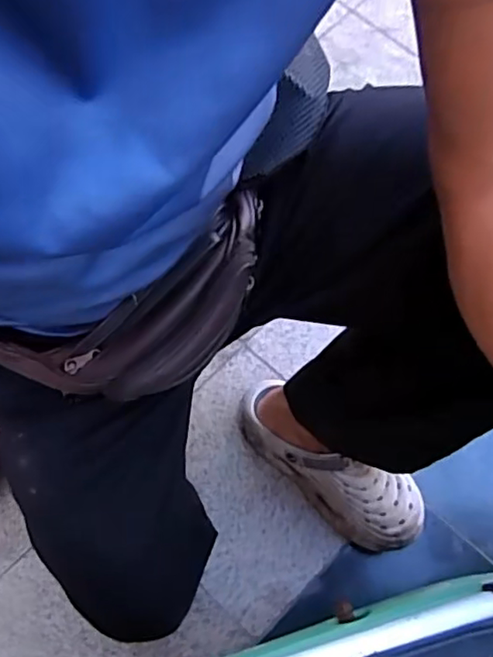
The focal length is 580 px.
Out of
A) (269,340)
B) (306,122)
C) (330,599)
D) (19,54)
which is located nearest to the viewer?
(19,54)

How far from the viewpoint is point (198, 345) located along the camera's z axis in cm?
45.9

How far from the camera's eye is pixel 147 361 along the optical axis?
46.0cm

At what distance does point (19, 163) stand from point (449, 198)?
0.812 ft

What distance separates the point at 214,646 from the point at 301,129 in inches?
23.84

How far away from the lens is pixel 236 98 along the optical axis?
0.281 metres

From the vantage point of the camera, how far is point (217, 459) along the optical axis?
0.818 metres

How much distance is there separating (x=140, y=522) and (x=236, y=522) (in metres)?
0.257

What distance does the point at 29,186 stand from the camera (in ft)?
0.853

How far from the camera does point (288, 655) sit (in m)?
0.447

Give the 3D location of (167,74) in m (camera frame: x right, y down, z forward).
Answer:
(-0.036, -0.104, 0.271)

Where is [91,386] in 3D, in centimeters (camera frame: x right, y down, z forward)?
(-12.7, 4.9, 46.5)

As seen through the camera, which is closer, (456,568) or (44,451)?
(44,451)

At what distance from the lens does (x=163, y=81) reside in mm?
272

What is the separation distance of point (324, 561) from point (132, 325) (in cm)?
48.5

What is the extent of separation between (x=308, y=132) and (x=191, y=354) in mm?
193

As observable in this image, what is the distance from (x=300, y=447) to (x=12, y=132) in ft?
1.908

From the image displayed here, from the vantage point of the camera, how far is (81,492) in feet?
1.772

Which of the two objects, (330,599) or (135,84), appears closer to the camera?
(135,84)

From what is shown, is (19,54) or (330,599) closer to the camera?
(19,54)

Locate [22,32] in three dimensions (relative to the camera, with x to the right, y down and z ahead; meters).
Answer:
(-0.080, -0.101, 0.218)

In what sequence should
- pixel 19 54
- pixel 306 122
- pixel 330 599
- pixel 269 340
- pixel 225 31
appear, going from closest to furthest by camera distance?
pixel 19 54 → pixel 225 31 → pixel 306 122 → pixel 330 599 → pixel 269 340

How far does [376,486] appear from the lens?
0.765m
